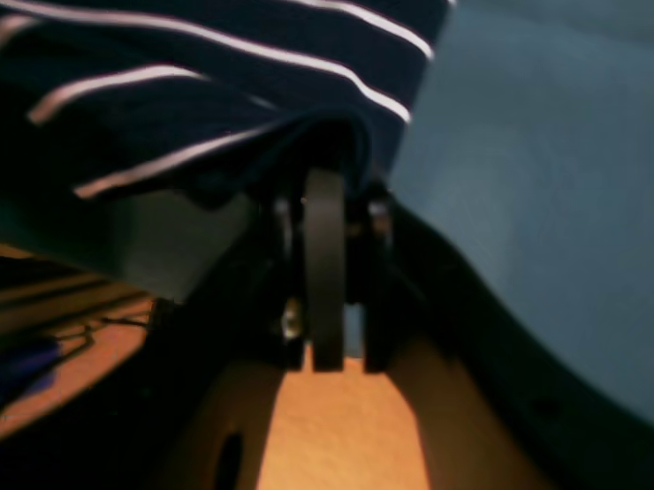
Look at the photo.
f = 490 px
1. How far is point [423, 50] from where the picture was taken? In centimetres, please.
About 19.5 centimetres.
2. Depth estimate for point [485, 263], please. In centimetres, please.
About 20.6 centimetres.
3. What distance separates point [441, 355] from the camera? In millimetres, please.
About 71 millimetres.
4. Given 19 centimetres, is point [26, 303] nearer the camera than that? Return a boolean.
False
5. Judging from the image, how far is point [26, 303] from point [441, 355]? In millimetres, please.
About 474 millimetres.
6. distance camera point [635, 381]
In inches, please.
About 8.0 inches.
